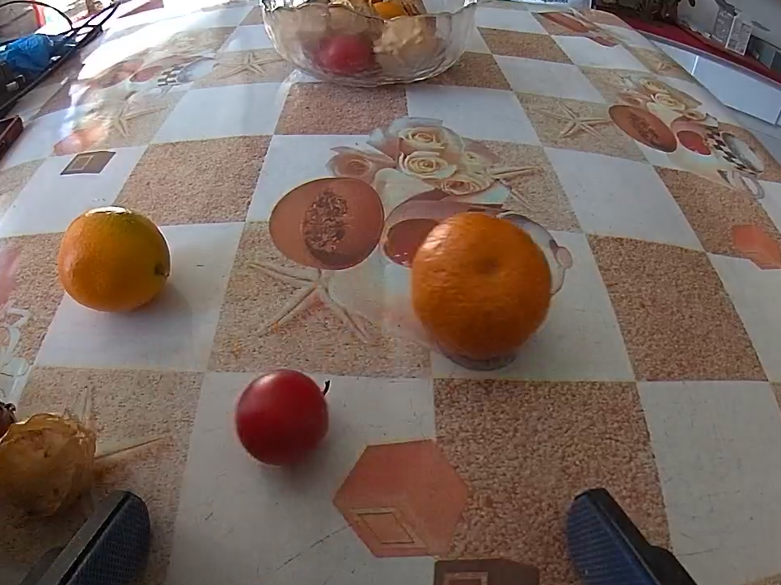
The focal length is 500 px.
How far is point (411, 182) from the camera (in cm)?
18.8
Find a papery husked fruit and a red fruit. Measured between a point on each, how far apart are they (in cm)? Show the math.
Papery husked fruit: pixel (39, 460), depth ≈ 9.4 cm
Red fruit: pixel (283, 418), depth ≈ 10.6 cm
Offset in the image plane ≈ 5.7 cm
Depth offset = 10.6 − 9.4 = 1.2 cm
Distance = √(offset in the image plane² + depth offset²) = √(5.7² + 1.2²) = 5.8 cm
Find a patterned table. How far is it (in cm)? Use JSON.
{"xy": [674, 418], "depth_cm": 12.5}
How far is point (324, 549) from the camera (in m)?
0.108
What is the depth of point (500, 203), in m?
0.181
